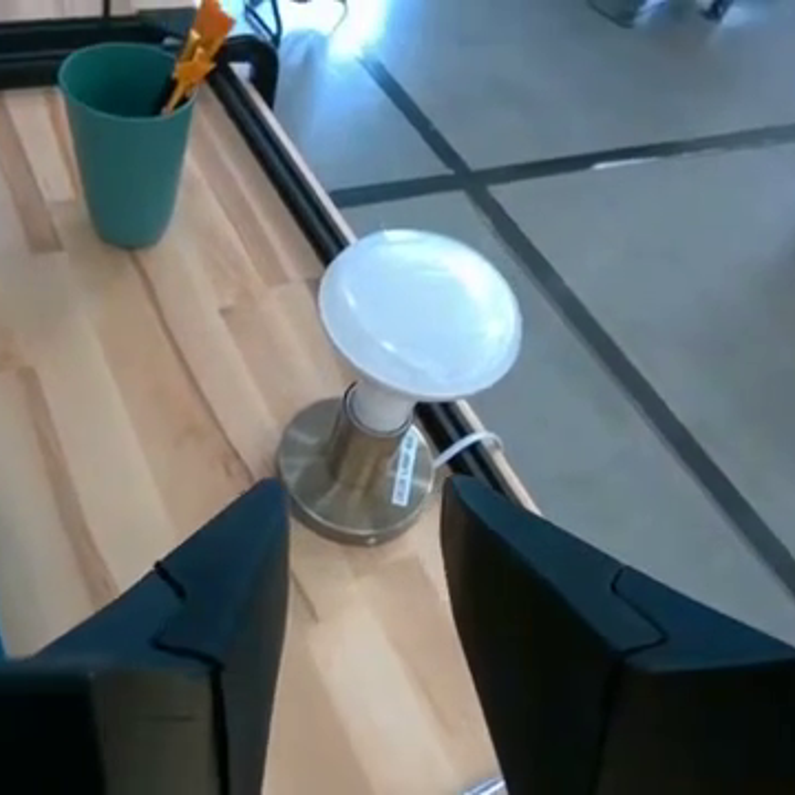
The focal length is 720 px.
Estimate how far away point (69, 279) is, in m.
0.512
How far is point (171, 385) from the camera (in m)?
0.475
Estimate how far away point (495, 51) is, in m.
2.654
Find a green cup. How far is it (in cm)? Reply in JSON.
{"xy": [131, 142], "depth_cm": 45.0}
